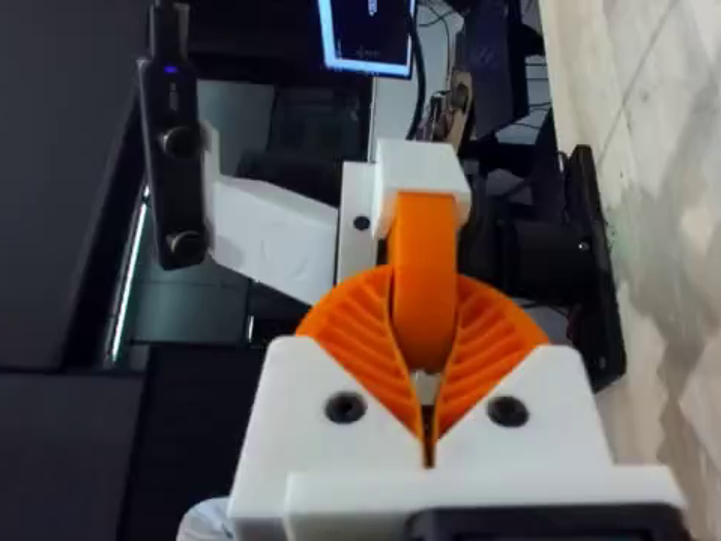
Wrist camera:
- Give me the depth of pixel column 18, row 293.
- 2.29 m
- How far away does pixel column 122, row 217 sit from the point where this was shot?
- 2.70 m
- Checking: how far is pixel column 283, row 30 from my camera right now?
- 3.03 m
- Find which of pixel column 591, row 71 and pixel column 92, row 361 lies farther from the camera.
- Pixel column 92, row 361
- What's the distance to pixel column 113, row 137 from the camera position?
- 2.58 m
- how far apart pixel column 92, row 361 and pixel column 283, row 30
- 1.92 m
